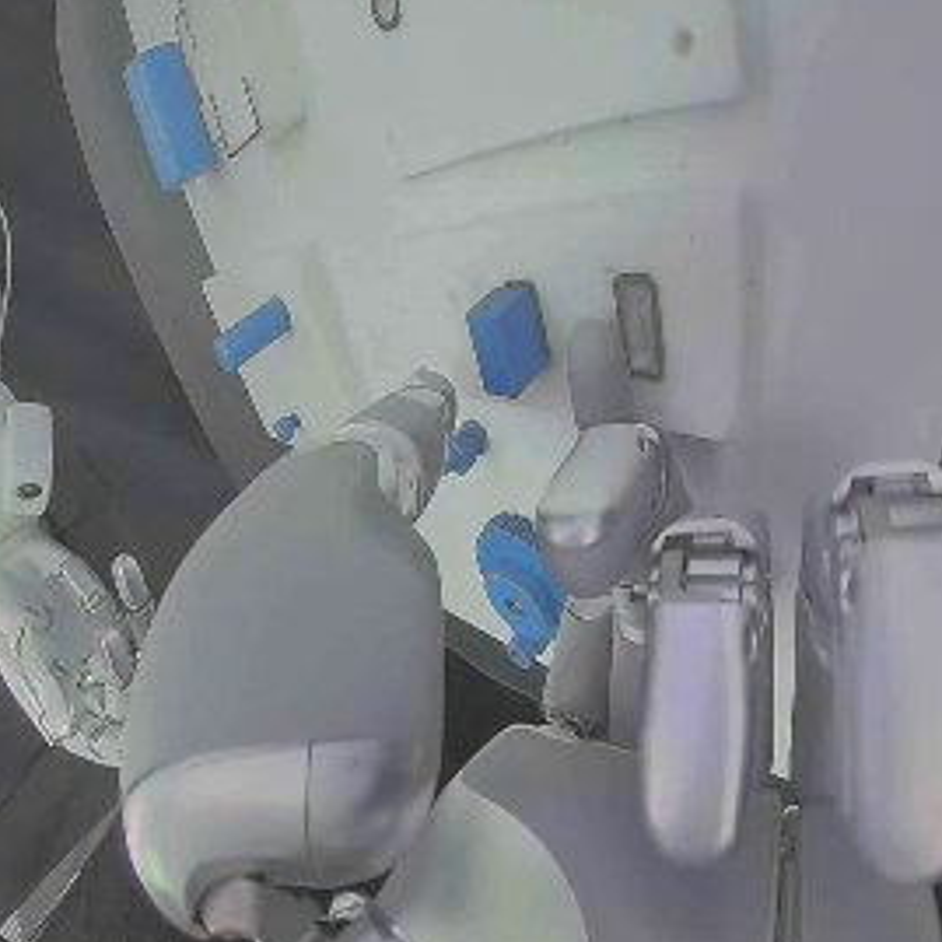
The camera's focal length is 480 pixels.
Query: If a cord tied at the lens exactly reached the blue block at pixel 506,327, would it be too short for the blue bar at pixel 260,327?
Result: yes
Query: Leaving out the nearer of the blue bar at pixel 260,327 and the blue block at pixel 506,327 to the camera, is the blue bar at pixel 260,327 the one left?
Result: yes
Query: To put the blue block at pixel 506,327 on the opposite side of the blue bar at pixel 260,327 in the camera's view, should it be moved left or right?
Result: left
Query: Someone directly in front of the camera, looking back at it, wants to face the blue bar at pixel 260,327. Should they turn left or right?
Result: right
